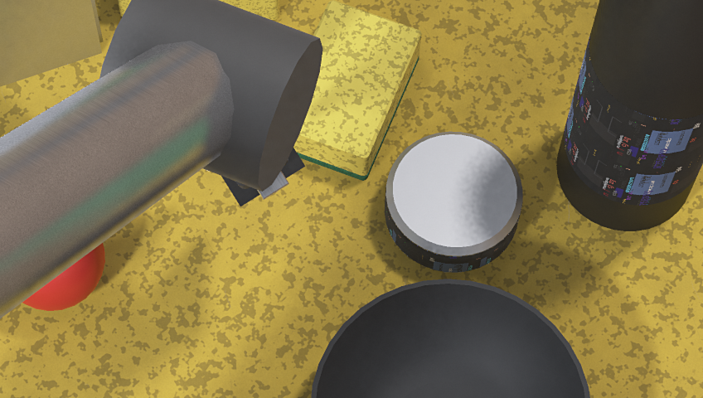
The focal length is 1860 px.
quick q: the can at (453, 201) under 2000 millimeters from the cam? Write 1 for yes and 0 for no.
1

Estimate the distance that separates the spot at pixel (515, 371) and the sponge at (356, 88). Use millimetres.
205

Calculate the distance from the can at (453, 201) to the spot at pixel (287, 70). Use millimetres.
346

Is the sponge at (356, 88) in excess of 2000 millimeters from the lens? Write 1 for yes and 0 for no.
0

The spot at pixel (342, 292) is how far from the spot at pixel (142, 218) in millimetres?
136

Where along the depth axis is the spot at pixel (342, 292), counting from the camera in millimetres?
1155

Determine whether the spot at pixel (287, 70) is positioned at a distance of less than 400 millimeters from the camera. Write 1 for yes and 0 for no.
0

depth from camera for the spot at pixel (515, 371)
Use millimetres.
1120

